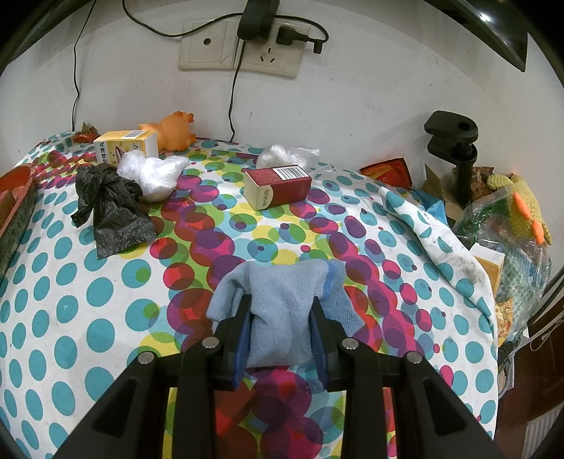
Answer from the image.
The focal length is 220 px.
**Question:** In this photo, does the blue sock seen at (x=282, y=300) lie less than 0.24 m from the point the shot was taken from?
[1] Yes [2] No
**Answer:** 1

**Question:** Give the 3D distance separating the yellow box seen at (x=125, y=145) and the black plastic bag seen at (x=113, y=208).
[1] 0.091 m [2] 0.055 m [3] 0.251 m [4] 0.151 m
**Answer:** 1

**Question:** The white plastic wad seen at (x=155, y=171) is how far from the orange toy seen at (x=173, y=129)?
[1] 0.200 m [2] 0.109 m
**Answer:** 2

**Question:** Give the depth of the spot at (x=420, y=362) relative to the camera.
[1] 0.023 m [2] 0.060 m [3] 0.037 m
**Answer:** 2

